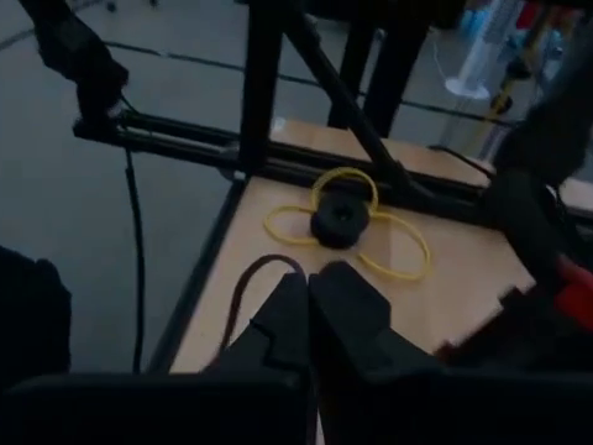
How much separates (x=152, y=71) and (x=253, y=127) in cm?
211.4

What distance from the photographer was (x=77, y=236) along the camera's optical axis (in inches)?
53.41

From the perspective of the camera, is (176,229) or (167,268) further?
(176,229)

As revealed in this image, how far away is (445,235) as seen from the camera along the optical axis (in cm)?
55.6

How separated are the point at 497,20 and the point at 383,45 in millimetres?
2222

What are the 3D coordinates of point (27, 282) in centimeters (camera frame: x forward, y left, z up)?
(49.4, 35.3, -7.9)

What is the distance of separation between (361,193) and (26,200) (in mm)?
1410

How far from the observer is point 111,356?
3.547 feet

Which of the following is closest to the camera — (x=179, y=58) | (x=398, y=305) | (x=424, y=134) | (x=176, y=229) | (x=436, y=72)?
(x=398, y=305)

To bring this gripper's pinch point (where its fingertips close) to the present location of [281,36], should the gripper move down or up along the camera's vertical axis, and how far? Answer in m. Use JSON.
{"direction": "up", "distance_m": 0.231}

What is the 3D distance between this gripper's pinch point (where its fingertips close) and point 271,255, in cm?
34.4

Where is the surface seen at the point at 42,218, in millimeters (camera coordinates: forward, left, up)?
(1389, 932, 16)

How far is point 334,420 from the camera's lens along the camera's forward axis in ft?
0.243

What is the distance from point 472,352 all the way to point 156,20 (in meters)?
3.367

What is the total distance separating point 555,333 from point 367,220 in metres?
0.356

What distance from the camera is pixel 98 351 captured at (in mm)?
1085

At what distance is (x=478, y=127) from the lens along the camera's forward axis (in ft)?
7.651

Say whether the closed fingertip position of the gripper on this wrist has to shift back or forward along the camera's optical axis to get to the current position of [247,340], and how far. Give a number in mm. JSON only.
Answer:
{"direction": "back", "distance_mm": 42}

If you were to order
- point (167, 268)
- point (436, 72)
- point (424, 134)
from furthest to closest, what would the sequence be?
point (436, 72)
point (424, 134)
point (167, 268)

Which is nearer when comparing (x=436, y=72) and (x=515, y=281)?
(x=515, y=281)

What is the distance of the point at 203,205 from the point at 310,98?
112.3 centimetres

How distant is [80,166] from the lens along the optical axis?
5.323 ft

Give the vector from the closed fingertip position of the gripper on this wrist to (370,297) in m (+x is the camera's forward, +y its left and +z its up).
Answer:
(0.080, -0.033, -0.016)

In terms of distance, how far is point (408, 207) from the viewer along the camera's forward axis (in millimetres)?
580

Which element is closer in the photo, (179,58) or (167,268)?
(167,268)

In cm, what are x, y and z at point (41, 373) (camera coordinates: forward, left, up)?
(53.1, 36.0, -21.4)

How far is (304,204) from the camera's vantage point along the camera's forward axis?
55.5cm
